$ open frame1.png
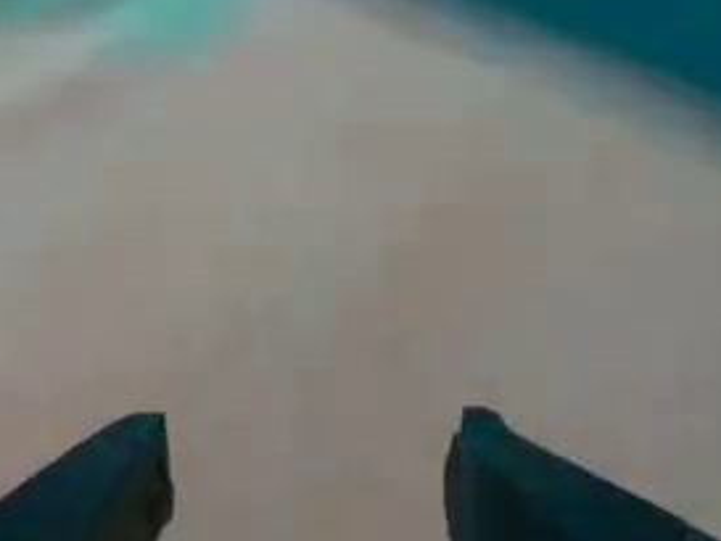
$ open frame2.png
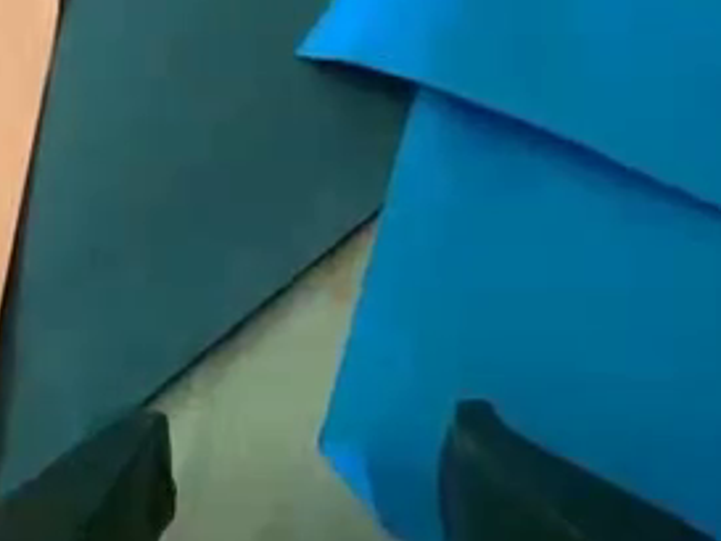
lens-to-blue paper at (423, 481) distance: 10.3 cm.
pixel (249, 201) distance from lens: 12.0 cm.
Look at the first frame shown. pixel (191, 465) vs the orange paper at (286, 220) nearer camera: Pixel (191, 465).
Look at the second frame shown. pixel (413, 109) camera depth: 12.1 cm.
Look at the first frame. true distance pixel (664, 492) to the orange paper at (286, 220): 15.0 cm.
